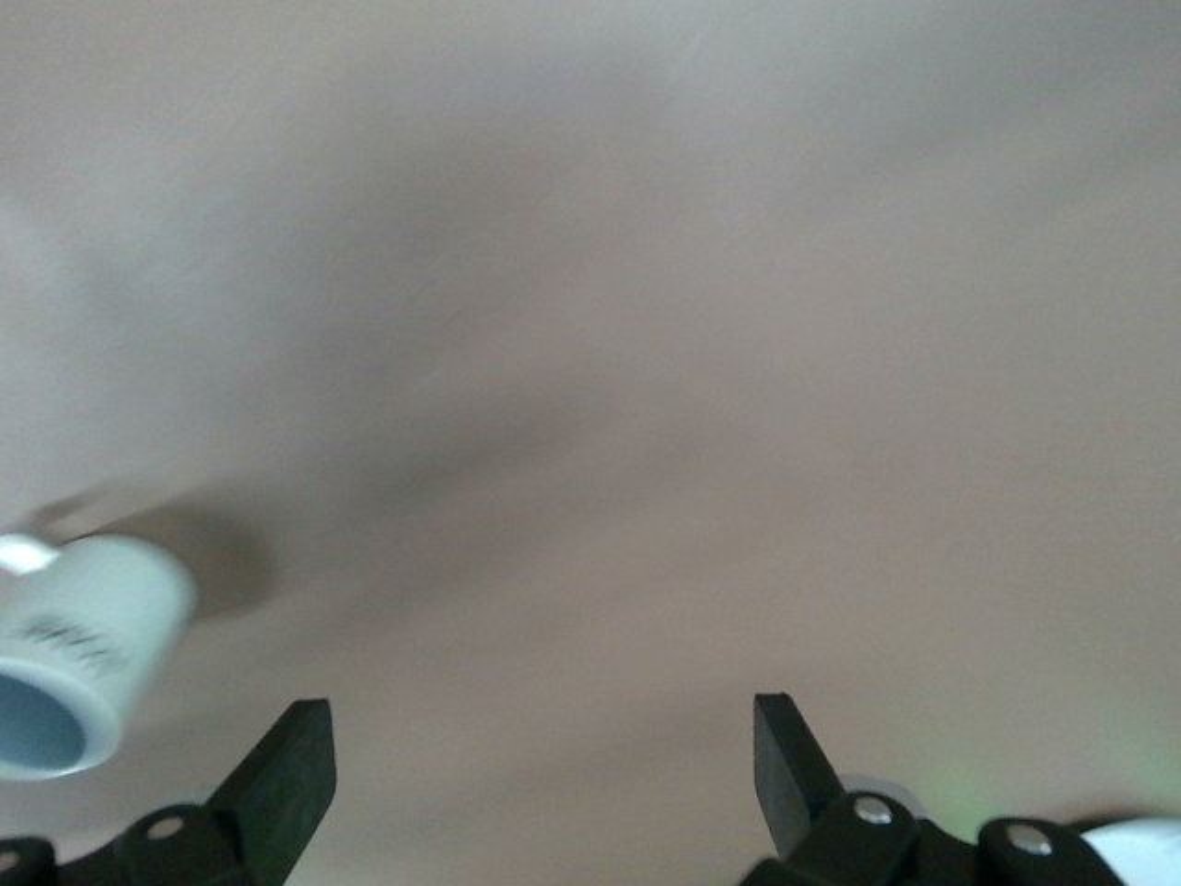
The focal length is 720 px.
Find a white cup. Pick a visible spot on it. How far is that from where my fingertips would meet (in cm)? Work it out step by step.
Where the fingertips would meet: pixel (548, 705), depth ≈ 16.4 cm
White cup: pixel (93, 622), depth ≈ 36.3 cm
Forward = object depth - fingertip depth = 36.3 - 16.4 = 19.9 cm
Right of the fingertips ≈ -24.7 cm
Down from the fingertips ≈ 3.1 cm
Distance = √(forward² + right² + down²) = √(19.9² + (-24.7)² + 3.1²) = 31.9 cm
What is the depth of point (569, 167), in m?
0.31
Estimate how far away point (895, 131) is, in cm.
30.1
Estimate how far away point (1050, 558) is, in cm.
41.9
